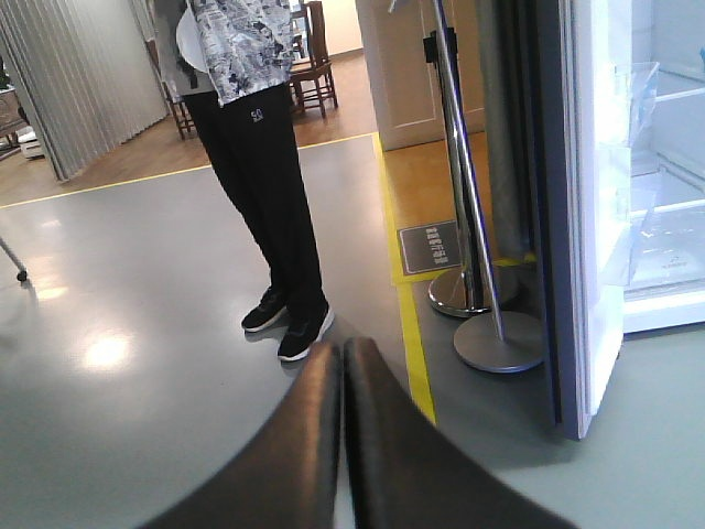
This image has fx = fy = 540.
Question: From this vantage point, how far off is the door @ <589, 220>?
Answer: 3.1 feet.

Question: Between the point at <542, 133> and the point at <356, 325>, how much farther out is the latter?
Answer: 3.0 feet.

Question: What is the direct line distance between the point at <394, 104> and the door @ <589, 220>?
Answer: 8.9 feet.

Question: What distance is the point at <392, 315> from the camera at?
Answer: 6.0 feet.

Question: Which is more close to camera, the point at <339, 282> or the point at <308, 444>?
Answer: The point at <308, 444>.

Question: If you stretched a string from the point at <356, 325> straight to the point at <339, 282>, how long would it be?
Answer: 1.1 feet.

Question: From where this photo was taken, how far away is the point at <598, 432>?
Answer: 4.0 feet.

